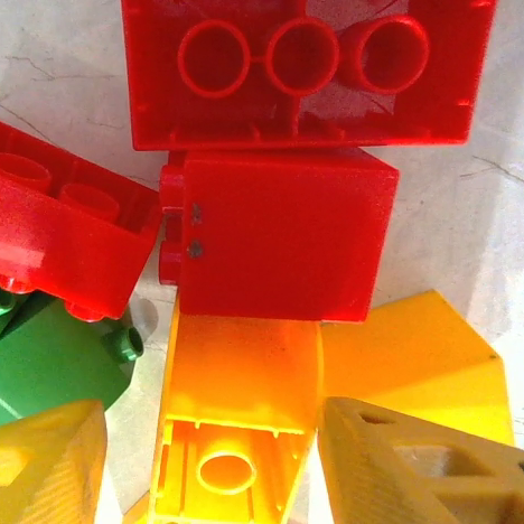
In Hebrew reading order, which of the yellow lego located at (414,361) or the larger red block located at (274,235) would be read first? Return JSON.
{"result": "the yellow lego"}

Suppose an object were set at the exact midpoint of the larger red block located at (274,235) and the yellow lego located at (414,361). Would it show up left of the larger red block located at (274,235) in the image? Return JSON.
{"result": "no"}

If you crop this photo a little at a time from the bottom edge, which of the larger red block located at (274,235) or the yellow lego located at (414,361) gets cut off first? Return JSON.
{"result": "the yellow lego"}

Suppose the gripper picks items starting from the bottom of the frame and working up. Which of the yellow lego located at (414,361) or the larger red block located at (274,235) does it pick first? Return JSON.
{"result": "the yellow lego"}

